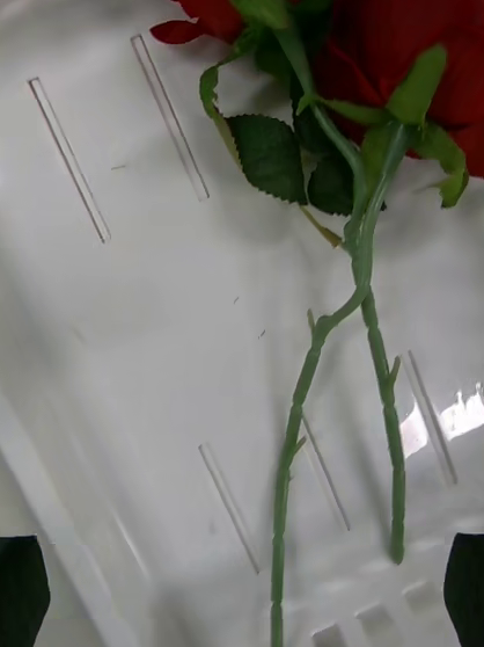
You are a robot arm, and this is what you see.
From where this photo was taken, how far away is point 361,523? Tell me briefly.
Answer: I'd say 0.226 metres.
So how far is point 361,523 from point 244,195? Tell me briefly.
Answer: I get 0.169 metres.
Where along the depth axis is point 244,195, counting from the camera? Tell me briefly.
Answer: I'd say 0.202 metres.
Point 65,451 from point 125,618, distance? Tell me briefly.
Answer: That's roughly 0.075 metres.
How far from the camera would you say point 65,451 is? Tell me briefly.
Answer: Somewhere near 0.200 metres.
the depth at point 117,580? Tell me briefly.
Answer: I'd estimate 0.196 metres.
